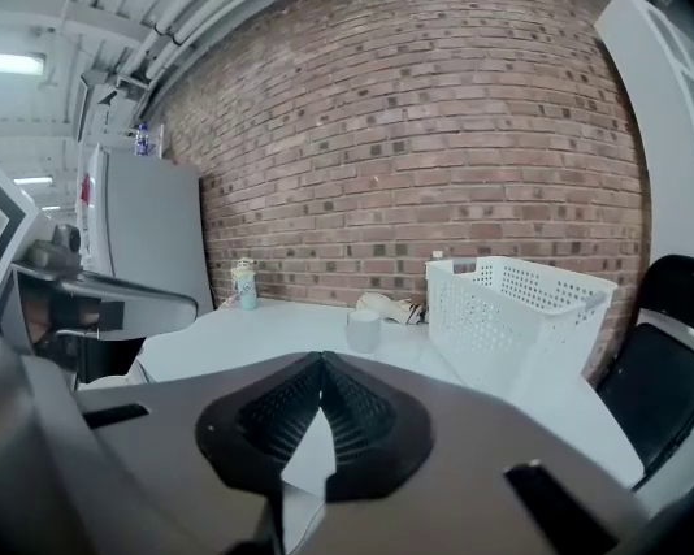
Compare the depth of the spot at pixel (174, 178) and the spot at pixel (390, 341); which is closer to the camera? the spot at pixel (390, 341)
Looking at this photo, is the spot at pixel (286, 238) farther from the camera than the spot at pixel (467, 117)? yes
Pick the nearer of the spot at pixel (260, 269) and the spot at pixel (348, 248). the spot at pixel (348, 248)
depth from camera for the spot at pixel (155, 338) around 497 millimetres
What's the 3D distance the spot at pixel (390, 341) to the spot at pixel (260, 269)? around 685 millimetres
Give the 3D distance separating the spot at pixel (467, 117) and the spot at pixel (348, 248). around 619 millimetres
